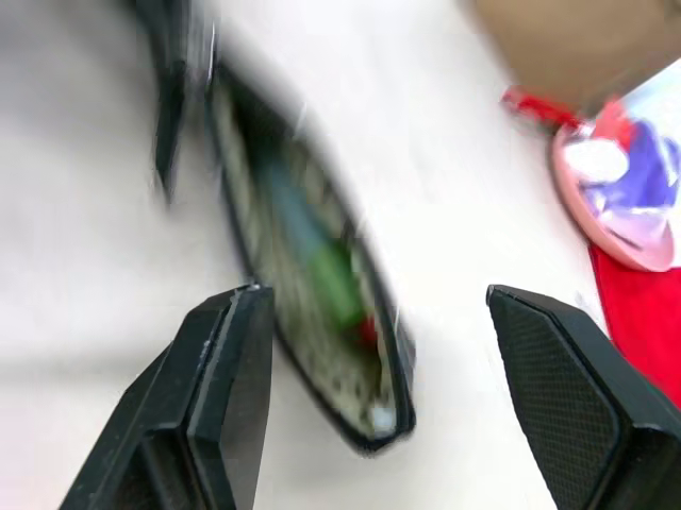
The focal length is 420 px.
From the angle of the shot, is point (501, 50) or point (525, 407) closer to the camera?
point (525, 407)

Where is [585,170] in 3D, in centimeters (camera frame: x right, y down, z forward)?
(27.8, -9.3, 46.3)

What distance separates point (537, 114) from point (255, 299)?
51.6 centimetres

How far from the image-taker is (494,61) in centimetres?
52.1

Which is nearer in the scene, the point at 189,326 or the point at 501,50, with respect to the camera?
the point at 189,326

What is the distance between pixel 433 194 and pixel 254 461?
0.993ft

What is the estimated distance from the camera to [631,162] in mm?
476

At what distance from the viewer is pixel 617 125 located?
46.9cm

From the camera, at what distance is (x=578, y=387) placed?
0.065 metres

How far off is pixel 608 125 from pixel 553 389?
510 mm

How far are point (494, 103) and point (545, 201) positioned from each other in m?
0.131

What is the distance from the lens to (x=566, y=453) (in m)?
0.069

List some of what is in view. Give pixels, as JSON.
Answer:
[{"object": "red marker", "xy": [364, 330]}]

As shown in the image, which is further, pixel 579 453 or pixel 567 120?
pixel 567 120

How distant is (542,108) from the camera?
47.5 cm

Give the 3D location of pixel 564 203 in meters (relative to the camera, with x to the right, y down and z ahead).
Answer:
(0.259, -0.058, 0.472)

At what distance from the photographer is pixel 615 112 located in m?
0.469

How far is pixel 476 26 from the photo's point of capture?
526 millimetres
